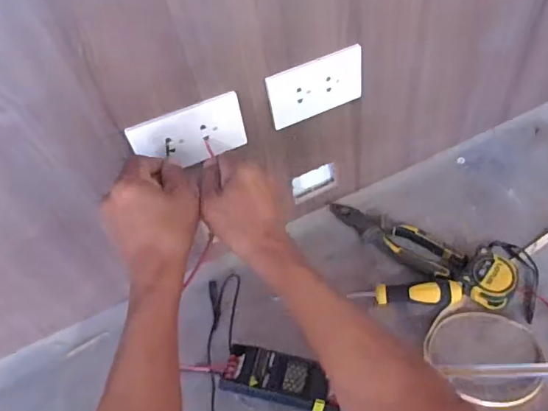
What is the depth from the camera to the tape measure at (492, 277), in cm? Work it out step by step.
Opposite edges: (492, 244), (492, 310)
Real span across the view ~ 8.8 cm
Apparent span = 310 - 244 = 66 px
Focal length ~ 460 px
Distance = focal length * real span / apparent span = 460 * 8.8 / 66 = 61.3 cm
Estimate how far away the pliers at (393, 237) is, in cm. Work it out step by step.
Opposite edges: (331, 203), (460, 274)
Real span across the view ~ 21.4 cm
Apparent span = sqrt((460 - 331)**2 + (274 - 203)**2) = 147 px
Distance = focal length * real span / apparent span = 460 * 21.4 / 147 = 67.0 cm
